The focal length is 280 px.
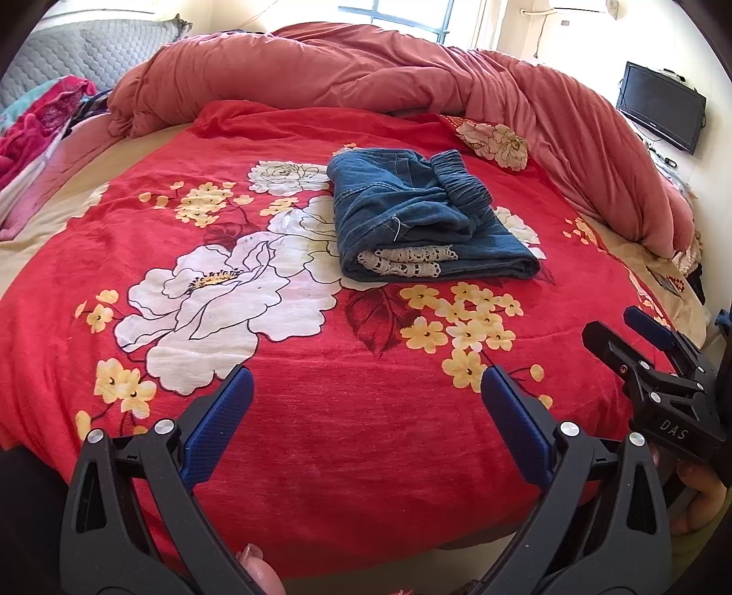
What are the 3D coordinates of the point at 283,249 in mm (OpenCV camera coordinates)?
(-63, -33, 209)

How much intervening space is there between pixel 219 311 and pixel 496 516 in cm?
19.1

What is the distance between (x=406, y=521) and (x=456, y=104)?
703 mm

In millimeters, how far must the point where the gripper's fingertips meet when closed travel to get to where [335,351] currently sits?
22

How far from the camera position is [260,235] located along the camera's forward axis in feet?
0.73

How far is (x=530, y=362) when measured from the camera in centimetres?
15.9

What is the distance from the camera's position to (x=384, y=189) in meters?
0.20

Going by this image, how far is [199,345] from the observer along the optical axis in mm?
132

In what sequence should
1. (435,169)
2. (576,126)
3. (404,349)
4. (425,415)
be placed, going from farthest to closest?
(576,126)
(435,169)
(404,349)
(425,415)

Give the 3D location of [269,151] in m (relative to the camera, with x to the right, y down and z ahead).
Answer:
(-0.150, -0.223, 0.386)

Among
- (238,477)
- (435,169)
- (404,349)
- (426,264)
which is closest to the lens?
(238,477)

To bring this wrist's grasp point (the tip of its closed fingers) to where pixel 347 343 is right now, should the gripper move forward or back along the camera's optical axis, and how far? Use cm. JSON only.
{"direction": "forward", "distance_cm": 2.0}

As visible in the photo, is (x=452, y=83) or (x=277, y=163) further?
(x=452, y=83)

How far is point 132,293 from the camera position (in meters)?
0.15

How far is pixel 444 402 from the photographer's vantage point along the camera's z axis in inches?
5.35

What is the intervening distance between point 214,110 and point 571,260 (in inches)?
27.30

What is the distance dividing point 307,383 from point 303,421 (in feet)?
0.06

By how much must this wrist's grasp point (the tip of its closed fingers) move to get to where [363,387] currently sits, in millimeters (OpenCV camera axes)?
(-1, 12, 4)

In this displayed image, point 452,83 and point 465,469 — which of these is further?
point 452,83

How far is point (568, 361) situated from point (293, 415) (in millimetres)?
188

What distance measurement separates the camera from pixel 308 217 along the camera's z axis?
253 mm

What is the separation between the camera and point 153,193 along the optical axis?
0.25 m

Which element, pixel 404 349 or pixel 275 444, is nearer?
pixel 275 444

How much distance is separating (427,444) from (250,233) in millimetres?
209

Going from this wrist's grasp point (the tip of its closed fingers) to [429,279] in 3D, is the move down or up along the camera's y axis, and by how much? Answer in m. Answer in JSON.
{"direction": "up", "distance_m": 0.045}

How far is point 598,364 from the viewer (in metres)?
0.17

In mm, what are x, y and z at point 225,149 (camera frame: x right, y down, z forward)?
(-228, -234, 376)
